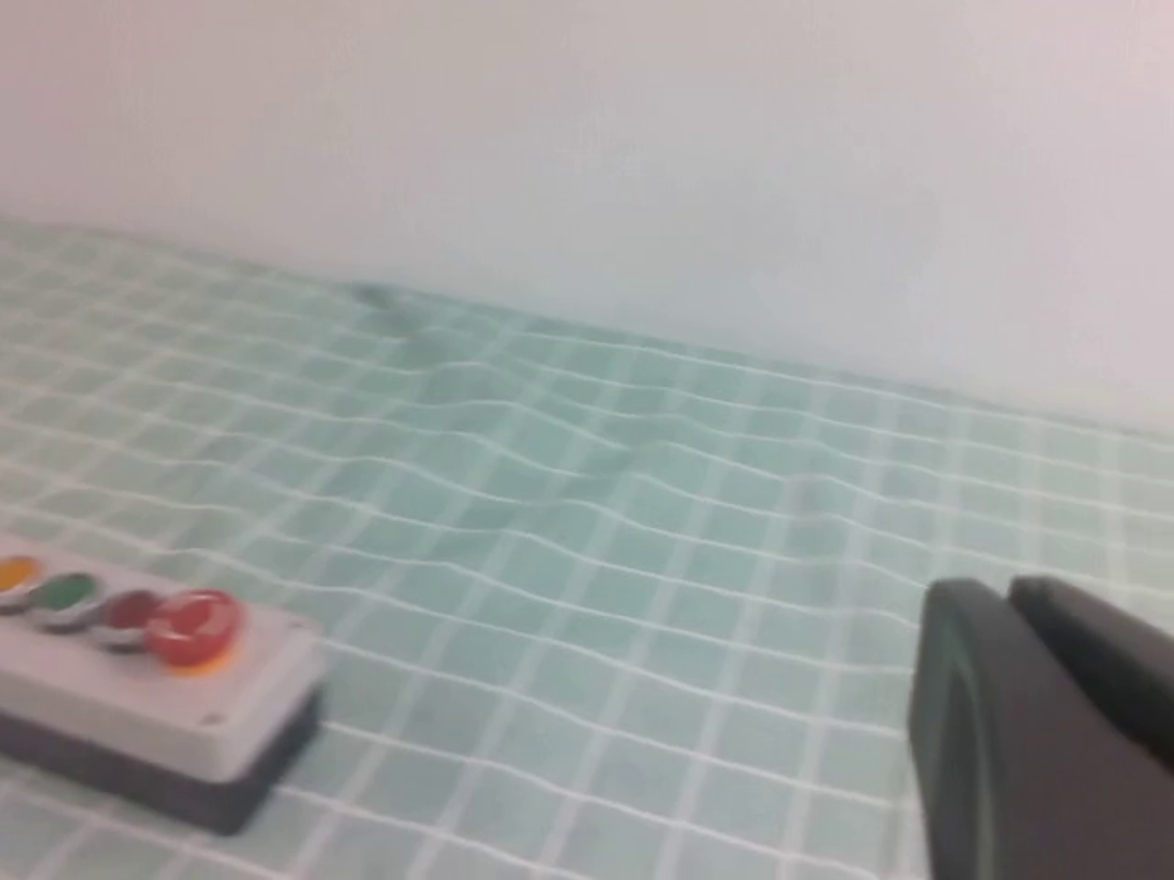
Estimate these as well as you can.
The true width of the glowing button switch at pixel (193, 631) is 3.5 cm.
In this image, the depth of the glowing button switch at pixel (193, 631) is roughly 46.2 cm.
